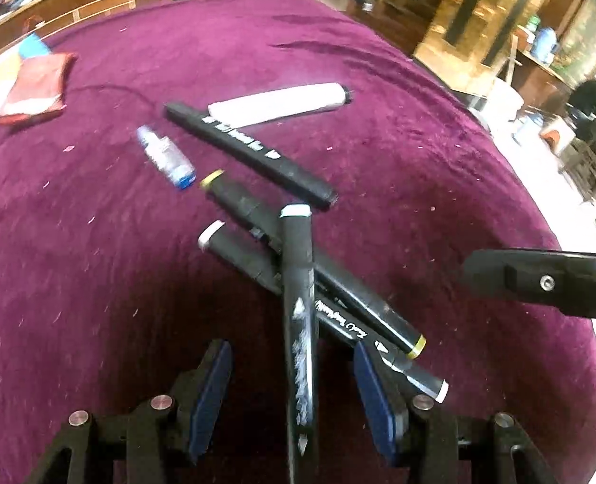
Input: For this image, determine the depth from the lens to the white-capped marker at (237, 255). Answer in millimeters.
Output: The depth is 150 millimeters.
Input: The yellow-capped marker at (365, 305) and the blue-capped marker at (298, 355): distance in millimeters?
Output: It comes to 48 millimeters.
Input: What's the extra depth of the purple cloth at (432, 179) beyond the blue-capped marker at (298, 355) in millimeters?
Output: Close to 109 millimeters.
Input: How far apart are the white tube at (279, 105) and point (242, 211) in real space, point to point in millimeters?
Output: About 114 millimeters.
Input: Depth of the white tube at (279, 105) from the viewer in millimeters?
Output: Maybe 220 millimeters.
